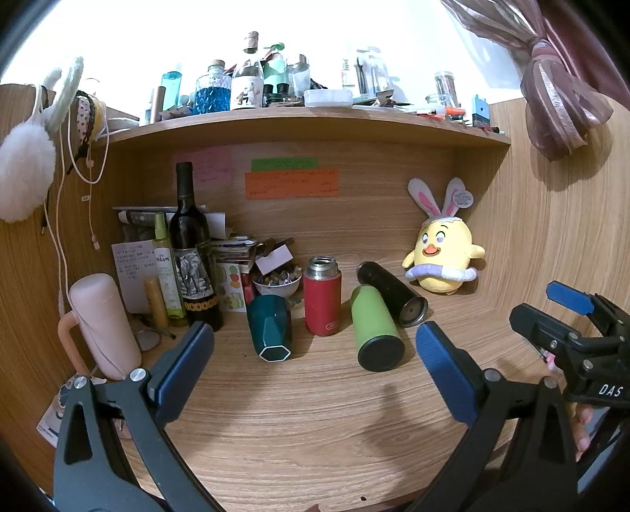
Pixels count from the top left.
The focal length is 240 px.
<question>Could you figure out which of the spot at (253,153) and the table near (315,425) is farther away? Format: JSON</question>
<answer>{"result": "spot at (253,153)"}</answer>
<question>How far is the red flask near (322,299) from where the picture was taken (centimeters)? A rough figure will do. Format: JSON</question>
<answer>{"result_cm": 37}</answer>
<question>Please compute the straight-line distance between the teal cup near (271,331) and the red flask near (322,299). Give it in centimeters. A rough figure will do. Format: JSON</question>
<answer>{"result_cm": 10}</answer>
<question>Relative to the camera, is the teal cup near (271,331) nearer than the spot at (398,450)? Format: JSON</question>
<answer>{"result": false}</answer>
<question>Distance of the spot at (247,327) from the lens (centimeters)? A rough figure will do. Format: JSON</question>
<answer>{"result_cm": 42}</answer>
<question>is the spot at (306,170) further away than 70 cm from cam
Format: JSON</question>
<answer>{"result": false}</answer>
